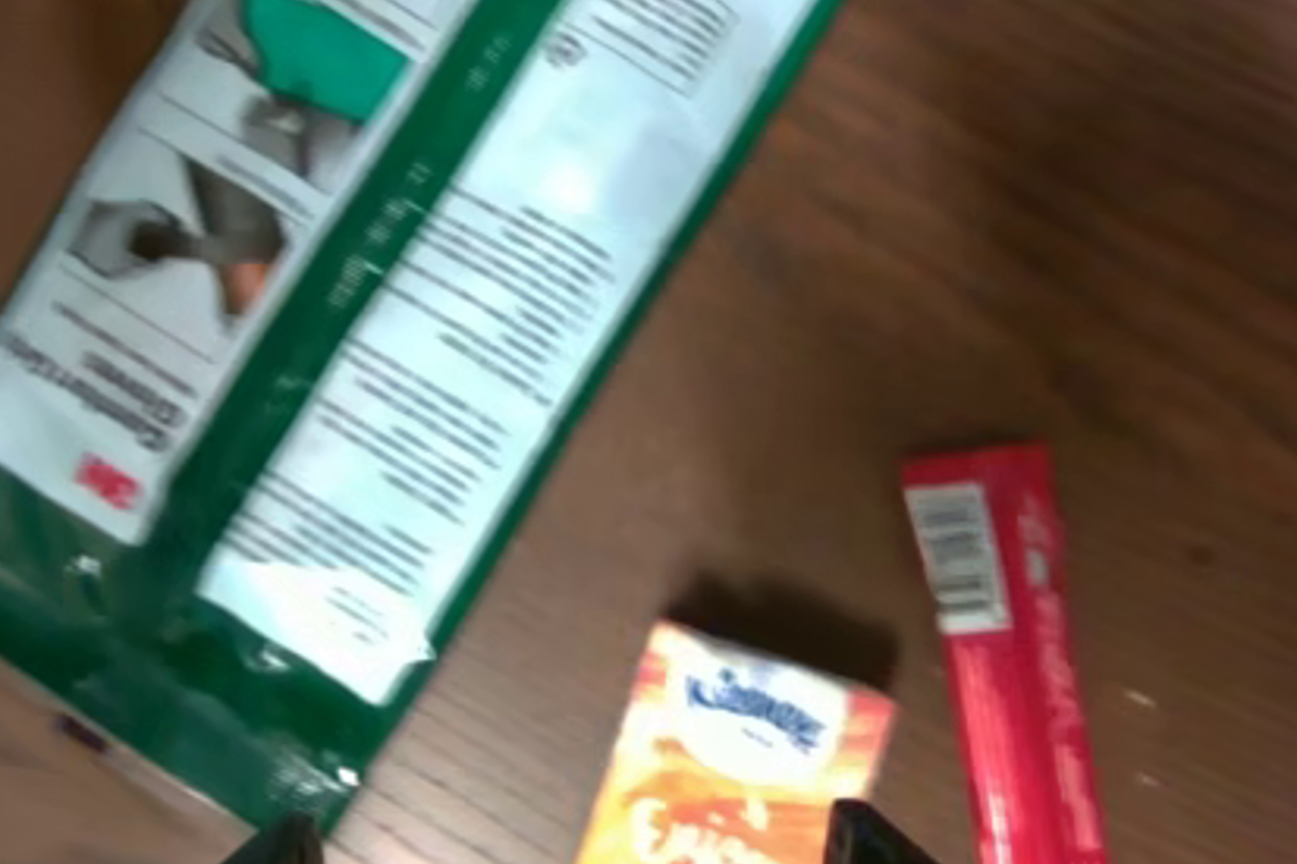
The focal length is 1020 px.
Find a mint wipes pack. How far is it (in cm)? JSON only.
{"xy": [409, 171], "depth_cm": 23.9}
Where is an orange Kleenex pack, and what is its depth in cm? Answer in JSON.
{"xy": [748, 746], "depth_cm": 21.2}
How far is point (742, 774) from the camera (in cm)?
21.2
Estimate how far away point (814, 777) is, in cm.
21.1
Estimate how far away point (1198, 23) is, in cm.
23.8
